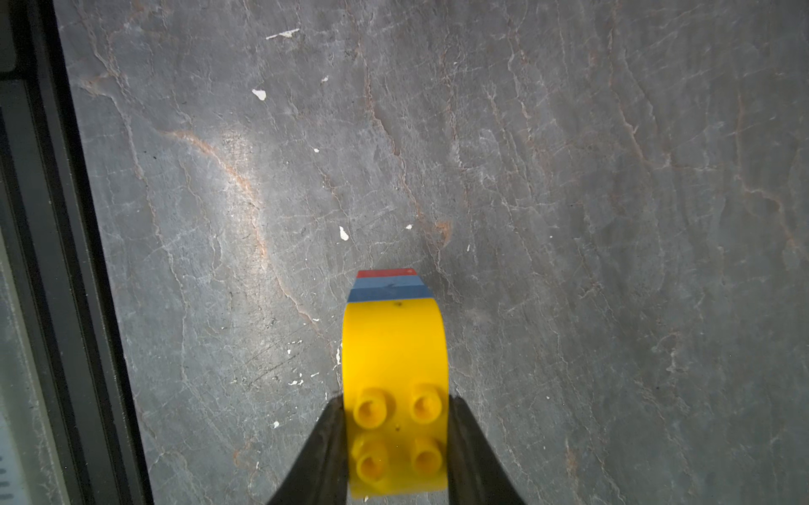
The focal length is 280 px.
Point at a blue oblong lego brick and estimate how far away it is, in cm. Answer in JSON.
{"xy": [405, 291], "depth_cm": 11.1}
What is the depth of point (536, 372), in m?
0.255
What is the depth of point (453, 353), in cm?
24.8
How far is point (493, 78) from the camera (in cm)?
22.4
